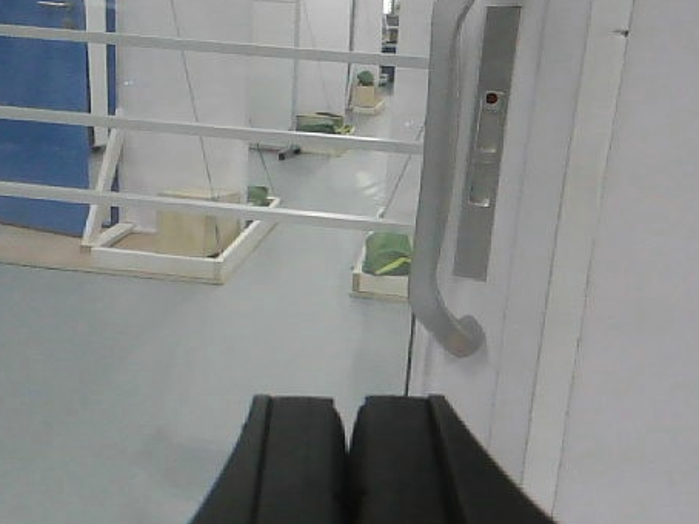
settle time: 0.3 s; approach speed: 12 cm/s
Prompt: distance between the curved grey handle seen at (450, 165) and the narrow lock plate seen at (485, 133)? Report lengths in millimetres. Format: JSON
Response: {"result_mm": 47}

Prompt: How far is the curved grey handle seen at (450, 165) from me, looking through this camera? Report lengths in millimetres. Format: JSON
Response: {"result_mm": 544}

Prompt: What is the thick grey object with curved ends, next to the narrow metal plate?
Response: A door handle

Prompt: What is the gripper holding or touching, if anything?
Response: Nothing

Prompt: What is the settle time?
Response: 0.3 s

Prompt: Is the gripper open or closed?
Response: Closed, or very nearly

Prompt: Is the camera more than 300 mm away from the narrow lock plate seen at (485, 133)? Format: JSON
Response: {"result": true}

Prompt: What's the distance to the spot at (167, 205) from the camera position? Report lengths in millimetres. Format: JSON
Response: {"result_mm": 623}

